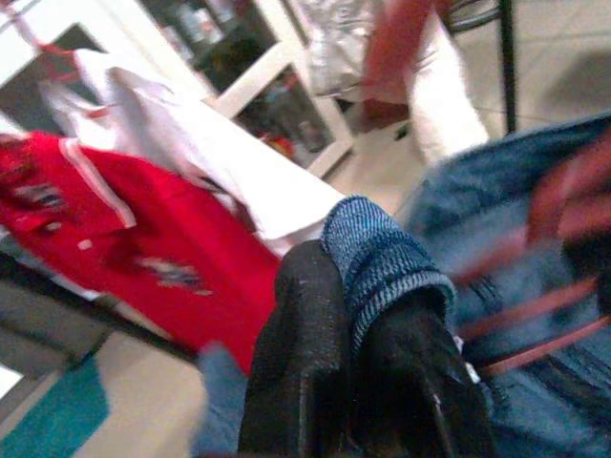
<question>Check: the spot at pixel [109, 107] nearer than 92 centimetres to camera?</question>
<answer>yes</answer>
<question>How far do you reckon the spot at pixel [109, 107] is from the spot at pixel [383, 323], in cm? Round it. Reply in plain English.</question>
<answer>roughly 39 centimetres</answer>
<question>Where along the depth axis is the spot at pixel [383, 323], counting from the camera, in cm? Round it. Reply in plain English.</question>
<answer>Its depth is about 7 centimetres.</answer>
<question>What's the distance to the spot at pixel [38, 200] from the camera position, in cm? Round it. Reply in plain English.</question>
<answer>Maybe 45 centimetres.</answer>
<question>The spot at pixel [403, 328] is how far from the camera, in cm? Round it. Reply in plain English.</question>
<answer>Roughly 6 centimetres.</answer>
